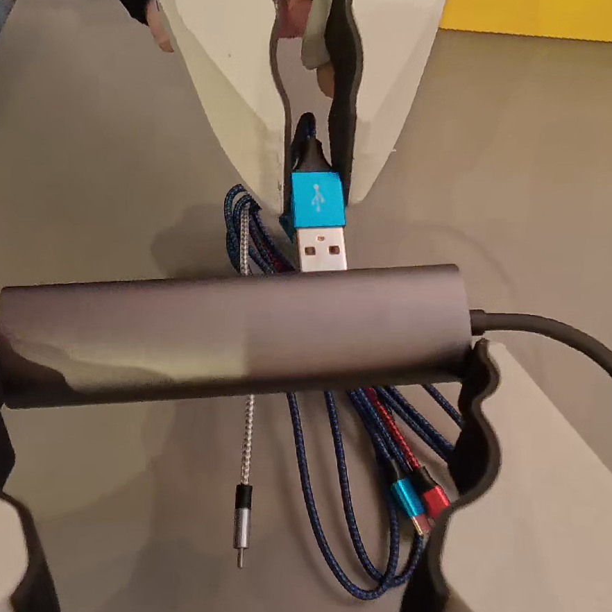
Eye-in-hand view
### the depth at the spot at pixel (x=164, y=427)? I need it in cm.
I'd estimate 22.9 cm.

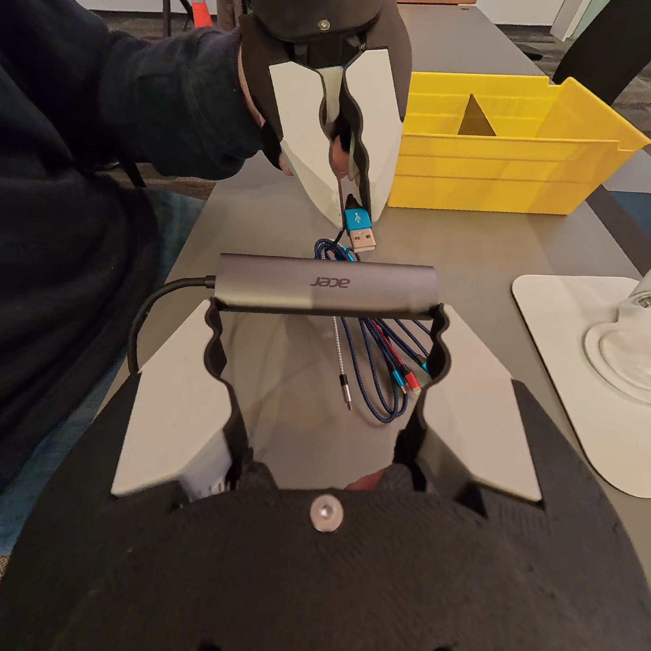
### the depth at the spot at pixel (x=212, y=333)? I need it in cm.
I'd estimate 10.2 cm.

